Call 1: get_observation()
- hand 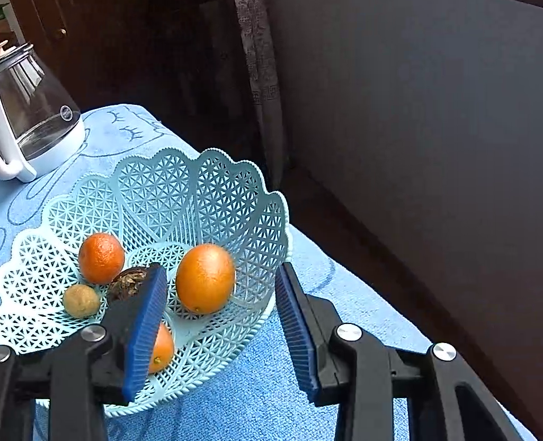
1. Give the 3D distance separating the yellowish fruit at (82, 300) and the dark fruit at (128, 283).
About 4.2 cm.
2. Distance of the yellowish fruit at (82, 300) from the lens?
About 19.5 cm.
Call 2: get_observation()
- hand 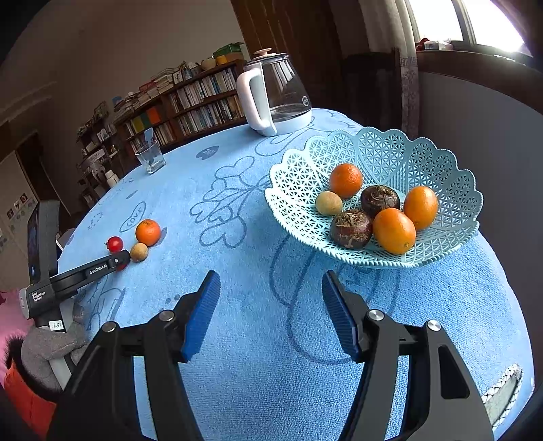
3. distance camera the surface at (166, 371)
About 4.6 cm.
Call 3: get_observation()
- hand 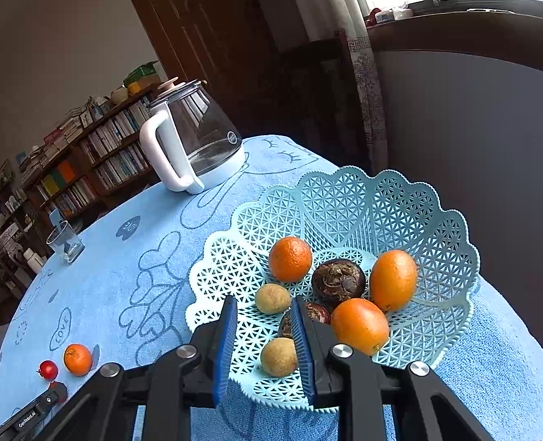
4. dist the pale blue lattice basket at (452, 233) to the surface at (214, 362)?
About 17.6 cm.
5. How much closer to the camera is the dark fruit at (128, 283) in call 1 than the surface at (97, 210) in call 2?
23.9 cm.
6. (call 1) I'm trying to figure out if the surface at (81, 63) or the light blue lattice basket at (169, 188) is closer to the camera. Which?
The light blue lattice basket at (169, 188).
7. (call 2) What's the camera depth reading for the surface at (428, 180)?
About 18.7 cm.
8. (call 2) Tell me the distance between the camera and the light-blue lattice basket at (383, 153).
About 23.4 cm.
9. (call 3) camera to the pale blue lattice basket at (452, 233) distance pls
About 15.4 cm.
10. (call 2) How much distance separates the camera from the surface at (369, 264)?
About 10.7 cm.
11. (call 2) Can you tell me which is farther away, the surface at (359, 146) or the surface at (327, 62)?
The surface at (327, 62).
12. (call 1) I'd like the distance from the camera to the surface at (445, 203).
About 64.2 cm.
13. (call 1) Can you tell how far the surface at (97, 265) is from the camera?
About 20.9 cm.
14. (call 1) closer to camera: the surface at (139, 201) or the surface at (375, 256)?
The surface at (139, 201).
